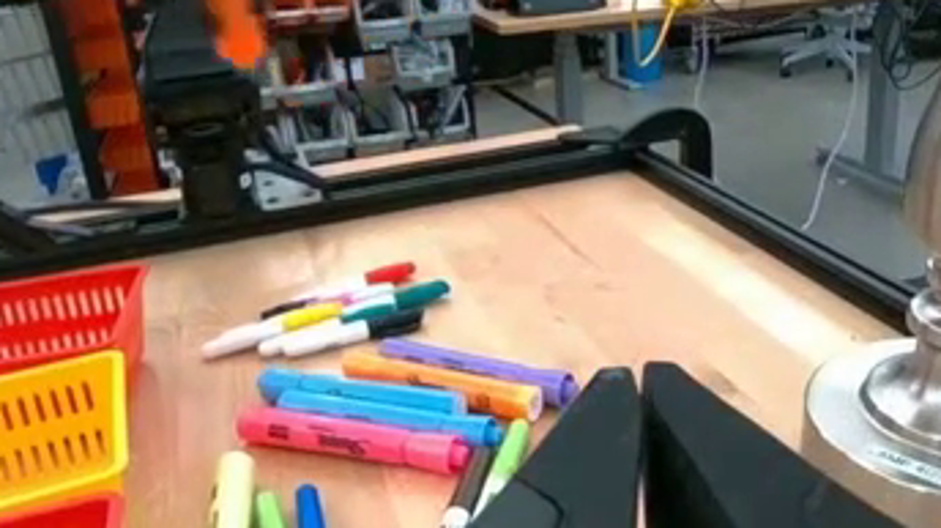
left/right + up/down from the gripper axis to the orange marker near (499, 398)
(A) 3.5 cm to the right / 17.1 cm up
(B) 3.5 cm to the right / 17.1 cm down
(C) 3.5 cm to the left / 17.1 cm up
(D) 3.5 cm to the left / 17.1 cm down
D
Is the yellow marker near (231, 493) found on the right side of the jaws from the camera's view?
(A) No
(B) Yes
A
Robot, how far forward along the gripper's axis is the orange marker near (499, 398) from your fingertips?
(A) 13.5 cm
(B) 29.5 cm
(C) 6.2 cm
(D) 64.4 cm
B
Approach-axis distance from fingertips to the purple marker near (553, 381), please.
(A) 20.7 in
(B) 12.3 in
B
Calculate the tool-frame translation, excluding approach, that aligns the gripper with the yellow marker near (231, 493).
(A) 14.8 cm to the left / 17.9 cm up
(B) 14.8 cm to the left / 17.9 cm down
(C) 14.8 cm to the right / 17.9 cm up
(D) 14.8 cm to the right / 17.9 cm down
B
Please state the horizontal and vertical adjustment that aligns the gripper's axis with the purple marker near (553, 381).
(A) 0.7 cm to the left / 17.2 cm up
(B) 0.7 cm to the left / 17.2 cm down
B
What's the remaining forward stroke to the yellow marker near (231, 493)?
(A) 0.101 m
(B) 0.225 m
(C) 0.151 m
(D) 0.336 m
B
